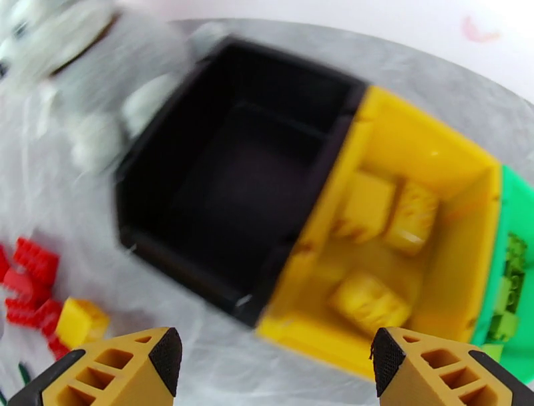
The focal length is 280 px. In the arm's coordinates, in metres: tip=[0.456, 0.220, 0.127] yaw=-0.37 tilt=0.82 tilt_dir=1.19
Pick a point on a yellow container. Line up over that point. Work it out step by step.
Yellow container: pixel (394, 143)
Going straight down, the gripper lands at: (278, 328)
Offset right in the image ≈ 0.093 m
Offset up in the image ≈ 0.128 m
Image right, in the arm's axes = (cos(yaw), sin(yaw)) = (cos(-0.37), sin(-0.37)) = (0.932, -0.362)
Image up, in the arm's axes = (-sin(yaw), cos(yaw)) = (0.362, 0.932)
Move = offset right * image right + offset up * image up = 0.093 * (0.932, -0.362) + 0.128 * (0.362, 0.932) = (0.133, 0.086) m
Goal = tip + move = (0.456, 0.220) + (0.133, 0.086) = (0.589, 0.306) m
Distance to move = sqrt(0.133^2 + 0.086^2) = 0.158 m
Lined up before moving (within 0.02 m)? 0.158 >= 0.02, so no
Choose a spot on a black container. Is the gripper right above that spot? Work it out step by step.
Black container: pixel (221, 181)
Going straight down, the gripper lands at: (278, 328)
Offset right in the image ≈ -0.045 m
Offset up in the image ≈ 0.114 m
Image right, in the arm's axes = (cos(yaw), sin(yaw)) = (cos(-0.37), sin(-0.37)) = (0.932, -0.362)
Image up, in the arm's axes = (-sin(yaw), cos(yaw)) = (0.362, 0.932)
Move = offset right * image right + offset up * image up = -0.045 * (0.932, -0.362) + 0.114 * (0.362, 0.932) = (-0.001, 0.123) m
Goal = tip + move = (0.456, 0.220) + (-0.001, 0.123) = (0.455, 0.343) m
Distance to move = sqrt((-0.001)^2 + 0.123^2) = 0.123 m
Lined up (within 0.02 m)? 0.123 >= 0.02, so no
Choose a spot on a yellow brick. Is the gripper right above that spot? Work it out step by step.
Yellow brick: pixel (82, 323)
Going straight down, the gripper lands at: (278, 328)
Offset right in the image ≈ -0.154 m
Offset up in the image ≈ -0.014 m
Image right, in the arm's axes = (cos(yaw), sin(yaw)) = (cos(-0.37), sin(-0.37)) = (0.932, -0.362)
Image up, in the arm's axes = (-sin(yaw), cos(yaw)) = (0.362, 0.932)
Move = offset right * image right + offset up * image up = -0.154 * (0.932, -0.362) + (-0.014) * (0.362, 0.932) = (-0.149, 0.043) m
Goal = tip + move = (0.456, 0.220) + (-0.149, 0.043) = (0.307, 0.263) m
Distance to move = sqrt((-0.149)^2 + 0.043^2) = 0.155 m
Lined up (within 0.02 m)? 0.155 >= 0.02, so no
